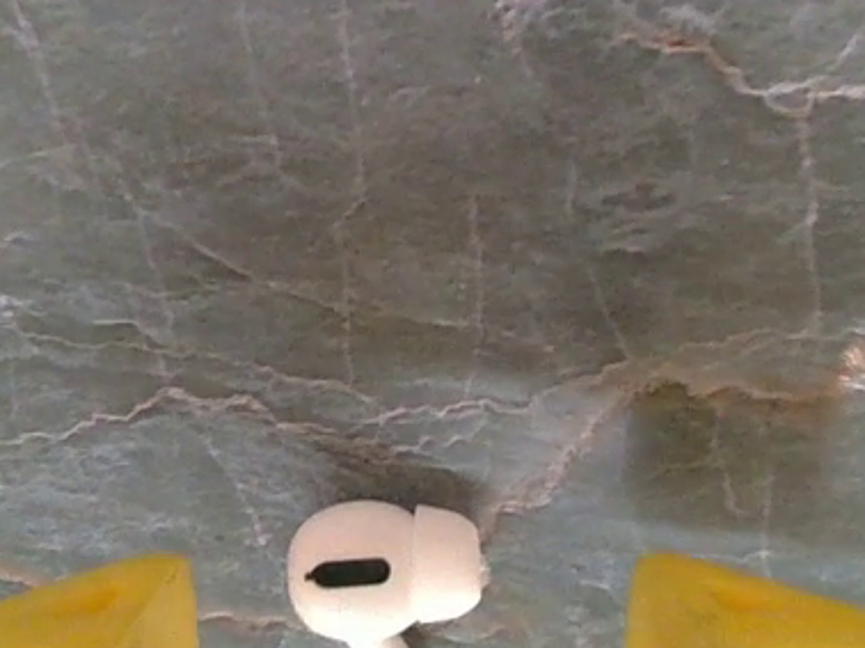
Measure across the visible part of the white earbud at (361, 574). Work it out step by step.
Physical size ≈ 1.9 cm
Opposite edges: (296, 537), (439, 619)
Size in pixels = √((439 - 296)² + (619 - 537)²) = 165 px
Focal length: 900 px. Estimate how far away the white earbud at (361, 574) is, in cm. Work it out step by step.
Depth = focal length · physical size / size in pixels = 900 · 1.9 / 165 = 10.4 cm
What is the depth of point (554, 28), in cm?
8.1
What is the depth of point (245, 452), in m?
0.110
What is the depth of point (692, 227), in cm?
8.7
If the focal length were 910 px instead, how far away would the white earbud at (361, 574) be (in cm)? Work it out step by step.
Depth = focal length · physical size / size in pixels = 910 · 1.9 / 165 = 10.5 cm
